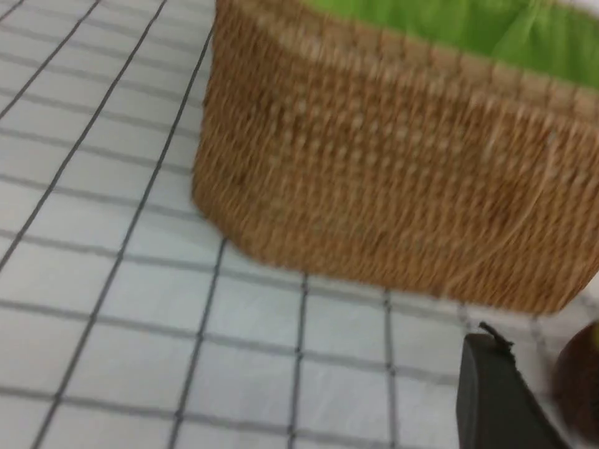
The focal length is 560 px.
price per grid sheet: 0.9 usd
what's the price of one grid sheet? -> 0.9 usd
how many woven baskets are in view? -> there's one woven basket.
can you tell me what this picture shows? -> a brown woven basket with a bright green inside sits on a white surface with a dark grid, with a black gripper finger and part of a dark reddish-brown object at the lower right.
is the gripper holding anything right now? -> it doesn't look like it's clearly holding anything, though a dark round object is right beside the black finger at the lower right.
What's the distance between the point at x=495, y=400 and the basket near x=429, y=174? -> 0.195 m
